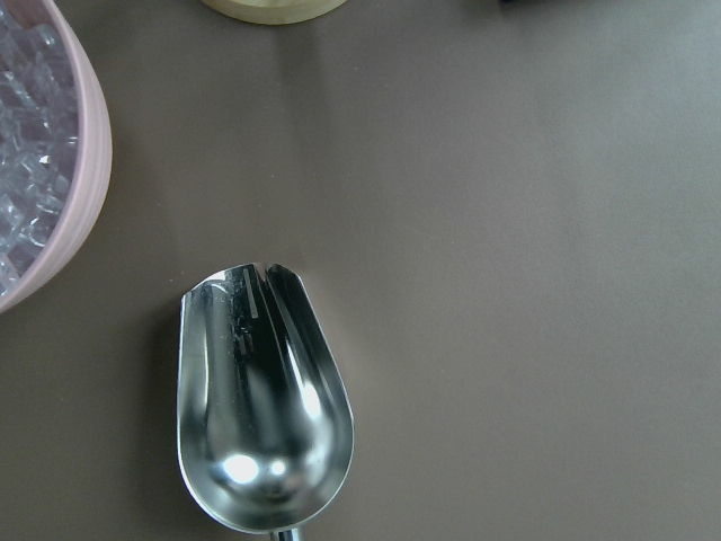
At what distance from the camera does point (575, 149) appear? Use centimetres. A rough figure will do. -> It's 32 centimetres away.
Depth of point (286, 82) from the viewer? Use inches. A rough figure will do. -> It's about 13 inches away.
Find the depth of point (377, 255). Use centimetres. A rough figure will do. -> That's 32 centimetres.
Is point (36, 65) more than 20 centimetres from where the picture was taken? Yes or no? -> Yes
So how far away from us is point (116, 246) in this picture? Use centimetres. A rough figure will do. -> Estimated at 32 centimetres.
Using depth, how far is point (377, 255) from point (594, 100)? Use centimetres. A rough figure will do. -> Around 17 centimetres, point to point.
